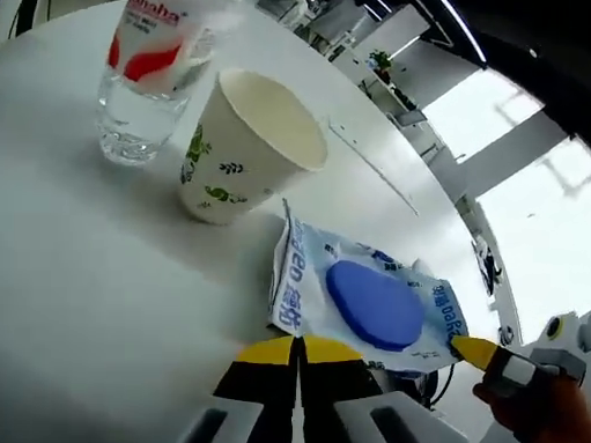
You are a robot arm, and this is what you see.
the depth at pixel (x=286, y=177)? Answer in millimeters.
111 mm from the camera.
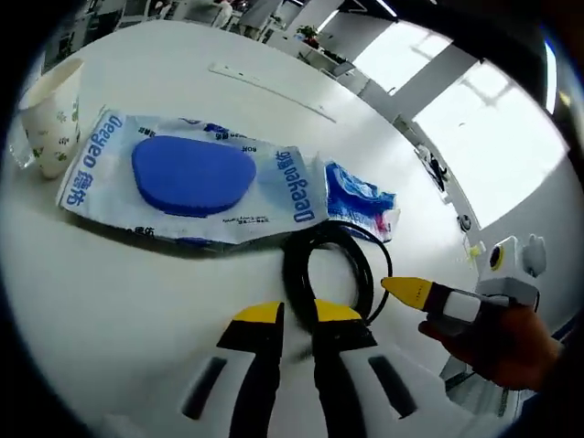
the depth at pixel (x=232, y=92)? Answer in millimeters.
235 mm from the camera.
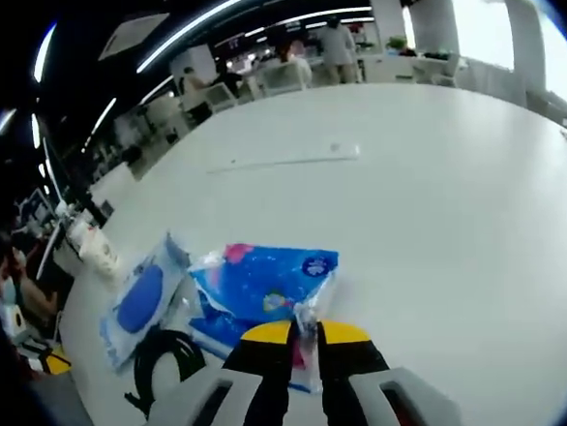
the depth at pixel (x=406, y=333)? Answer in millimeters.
112 mm from the camera.
